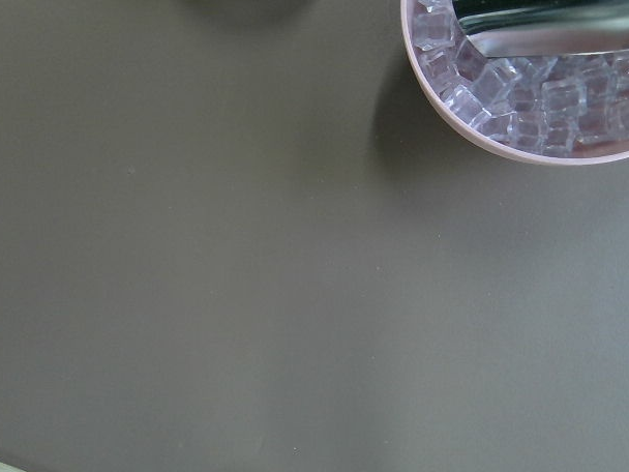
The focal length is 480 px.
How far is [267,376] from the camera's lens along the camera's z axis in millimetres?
385

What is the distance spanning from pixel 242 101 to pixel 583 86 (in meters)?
0.255

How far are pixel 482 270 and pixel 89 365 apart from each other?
1.090 feet

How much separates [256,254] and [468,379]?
19.2 centimetres

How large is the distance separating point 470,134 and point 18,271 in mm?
390

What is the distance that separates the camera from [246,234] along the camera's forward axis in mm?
395

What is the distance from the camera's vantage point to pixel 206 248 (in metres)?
0.399

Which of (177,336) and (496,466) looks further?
(177,336)

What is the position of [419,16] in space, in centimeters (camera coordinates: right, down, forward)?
(7.1, -14.9, 32.1)

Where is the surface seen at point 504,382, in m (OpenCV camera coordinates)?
(0.143, 0.110, 0.359)

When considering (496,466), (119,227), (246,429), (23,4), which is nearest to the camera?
(496,466)

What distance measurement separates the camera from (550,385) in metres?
0.354

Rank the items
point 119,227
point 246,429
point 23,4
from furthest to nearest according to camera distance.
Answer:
1. point 23,4
2. point 119,227
3. point 246,429

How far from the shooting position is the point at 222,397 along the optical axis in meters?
0.389

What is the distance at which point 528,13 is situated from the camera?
0.289 meters

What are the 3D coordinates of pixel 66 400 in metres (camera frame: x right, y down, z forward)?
(-0.210, 0.139, 0.408)

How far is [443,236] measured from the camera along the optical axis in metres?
0.372

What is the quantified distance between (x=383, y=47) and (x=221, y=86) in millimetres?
139

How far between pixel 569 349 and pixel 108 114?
0.421m

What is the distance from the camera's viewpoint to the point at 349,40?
393mm

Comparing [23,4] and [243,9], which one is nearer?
[243,9]

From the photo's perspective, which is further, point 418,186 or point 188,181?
point 188,181

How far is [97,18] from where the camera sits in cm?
42.6
